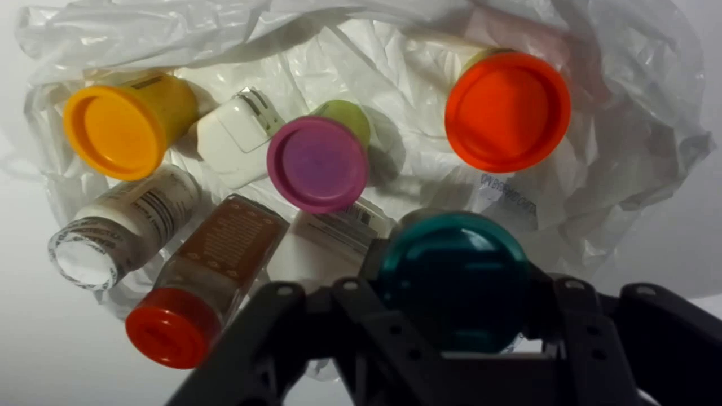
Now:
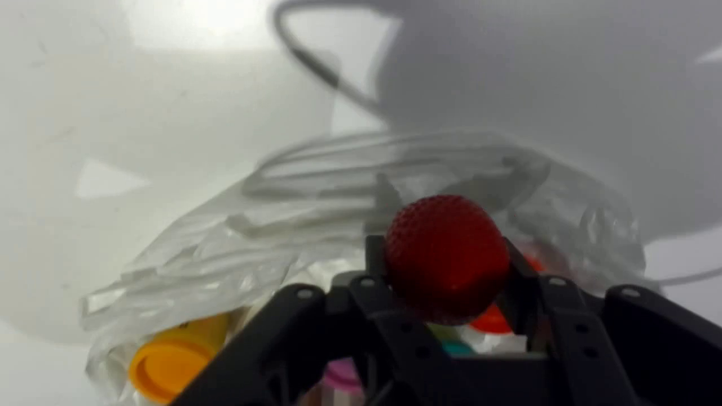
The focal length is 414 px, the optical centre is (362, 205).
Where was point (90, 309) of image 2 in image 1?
[32, 27]
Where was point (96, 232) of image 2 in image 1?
out of view
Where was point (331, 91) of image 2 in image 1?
out of view
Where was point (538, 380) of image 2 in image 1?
on the gripper
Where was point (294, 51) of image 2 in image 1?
out of view
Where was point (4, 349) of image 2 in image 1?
out of view
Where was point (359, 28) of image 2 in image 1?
out of view
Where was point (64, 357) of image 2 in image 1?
[22, 125]
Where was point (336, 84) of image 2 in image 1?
out of view
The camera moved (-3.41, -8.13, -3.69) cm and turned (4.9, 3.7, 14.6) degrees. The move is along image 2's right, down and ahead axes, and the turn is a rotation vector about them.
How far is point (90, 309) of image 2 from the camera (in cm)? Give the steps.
Match in image 1: (32, 27)
Lens distortion: small
Without the rotation = (32, 27) rotated by (-4.9, -3.7, -14.6) degrees = (-37, 152)
Parallax in y = 152 - 309 = -157 px
Pixels from centre = 152 - 205 = -53 px
Depth = (focal length × move down - pixels from centre × move ahead) / parallax = (414 × (-8.13) - (-53) × (-3.69)) / (-157) = (-3365.82 - 195.57) / (-157) = -3561.39 / (-157) = 22.7 cm
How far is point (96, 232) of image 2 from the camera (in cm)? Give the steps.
Match in image 1: out of view, so can't triangulate
Depth ≈ 25.9 cm
